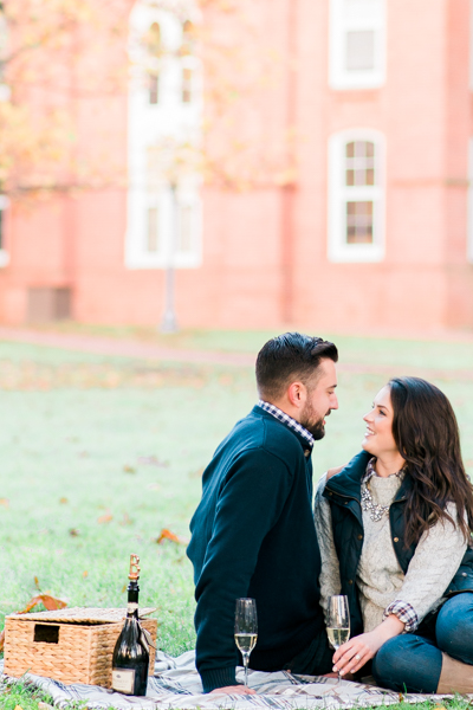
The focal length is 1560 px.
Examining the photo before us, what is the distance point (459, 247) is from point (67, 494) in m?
22.5

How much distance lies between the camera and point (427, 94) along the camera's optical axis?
3162 cm

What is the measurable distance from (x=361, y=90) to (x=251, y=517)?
92.0 feet

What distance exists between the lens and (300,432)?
5.33 metres

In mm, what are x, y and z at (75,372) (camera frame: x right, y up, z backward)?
(-2200, -225, -21572)

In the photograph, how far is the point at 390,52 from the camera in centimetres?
3205

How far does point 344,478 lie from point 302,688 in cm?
72

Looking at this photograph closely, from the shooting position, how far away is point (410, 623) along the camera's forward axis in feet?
17.7

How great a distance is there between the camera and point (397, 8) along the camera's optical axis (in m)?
31.9

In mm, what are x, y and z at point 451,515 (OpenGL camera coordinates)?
(735, -548, -5368)

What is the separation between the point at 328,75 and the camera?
107 feet

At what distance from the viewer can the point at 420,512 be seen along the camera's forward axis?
5373mm

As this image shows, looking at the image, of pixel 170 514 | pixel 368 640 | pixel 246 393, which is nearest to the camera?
pixel 368 640

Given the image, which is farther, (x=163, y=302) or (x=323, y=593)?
(x=163, y=302)

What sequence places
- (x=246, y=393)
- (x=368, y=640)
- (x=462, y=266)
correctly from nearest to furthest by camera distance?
(x=368, y=640) → (x=246, y=393) → (x=462, y=266)

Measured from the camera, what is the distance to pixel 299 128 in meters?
32.7

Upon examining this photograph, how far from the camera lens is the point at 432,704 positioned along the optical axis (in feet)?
17.2

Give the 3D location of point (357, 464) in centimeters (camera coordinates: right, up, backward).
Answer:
(43, -38, -552)

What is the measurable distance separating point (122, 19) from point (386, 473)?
1485cm

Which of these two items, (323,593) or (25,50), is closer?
(323,593)

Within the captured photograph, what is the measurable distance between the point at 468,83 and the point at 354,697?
28.1m

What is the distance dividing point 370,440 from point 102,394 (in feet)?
42.9

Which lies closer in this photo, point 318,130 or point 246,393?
point 246,393
